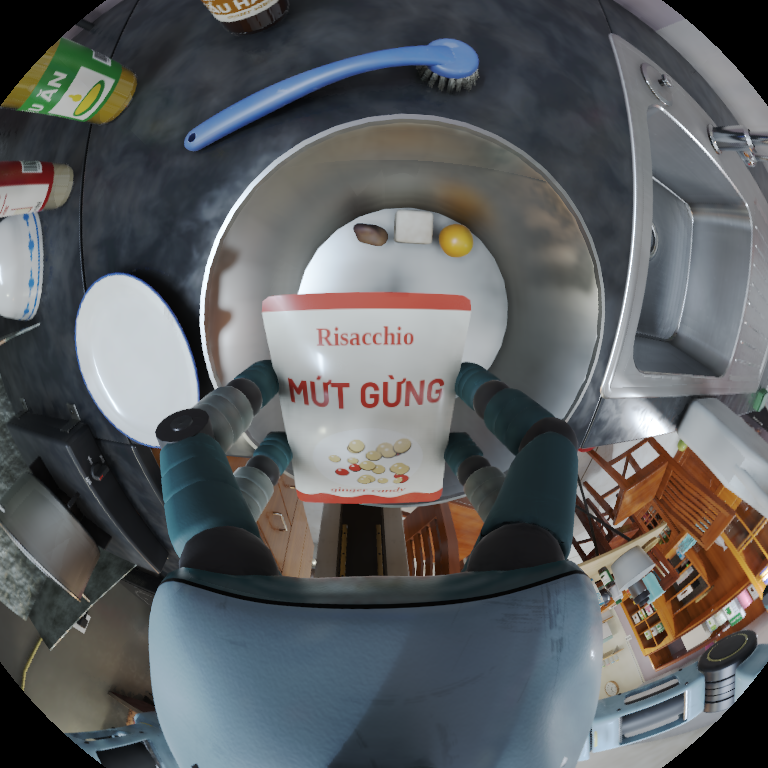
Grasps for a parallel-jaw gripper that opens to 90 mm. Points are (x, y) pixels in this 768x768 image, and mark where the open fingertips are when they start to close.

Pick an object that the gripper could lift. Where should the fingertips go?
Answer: [[345, 57], [353, 107]]

